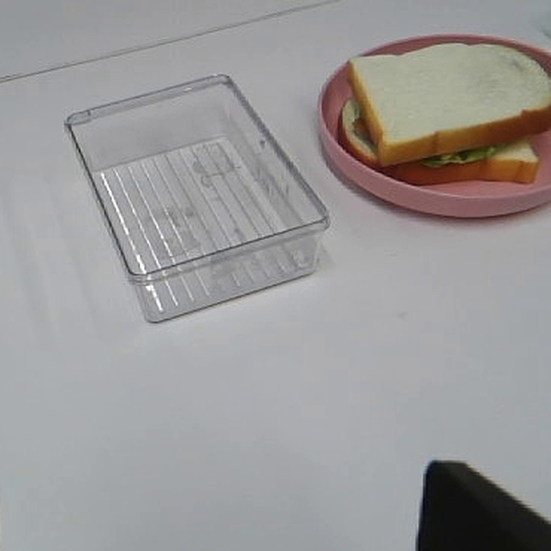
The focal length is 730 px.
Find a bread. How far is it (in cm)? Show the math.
Position in the image: (448, 97)
Opposite edges: (364, 113), (548, 76)
Size in pixels = √((548 - 364)² + (113 - 76)²) = 188 px
Actual size ≈ 13.3 cm
Depth = focal length · actual size / size in pixels = 730 · 13.3 / 188 = 51.6 cm
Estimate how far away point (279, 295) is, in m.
0.487
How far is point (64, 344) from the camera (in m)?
0.472
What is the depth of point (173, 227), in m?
0.537
